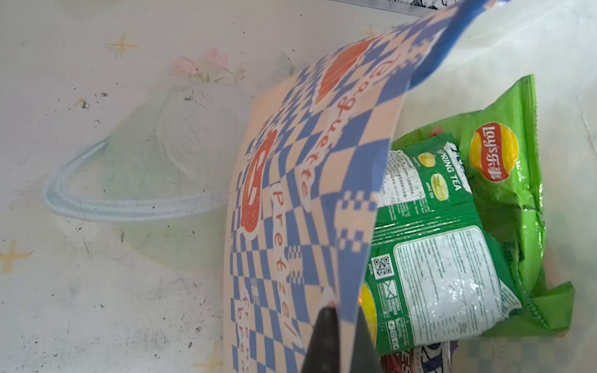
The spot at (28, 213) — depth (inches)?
13.6 inches.
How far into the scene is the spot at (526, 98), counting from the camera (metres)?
Its depth is about 0.217 metres.
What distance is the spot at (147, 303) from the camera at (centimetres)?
Maybe 34.2 centimetres.
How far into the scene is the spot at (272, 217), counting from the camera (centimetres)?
Estimated at 13.8 centimetres.
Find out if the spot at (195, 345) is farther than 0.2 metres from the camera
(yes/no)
Yes
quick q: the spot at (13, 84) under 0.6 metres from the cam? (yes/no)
Yes
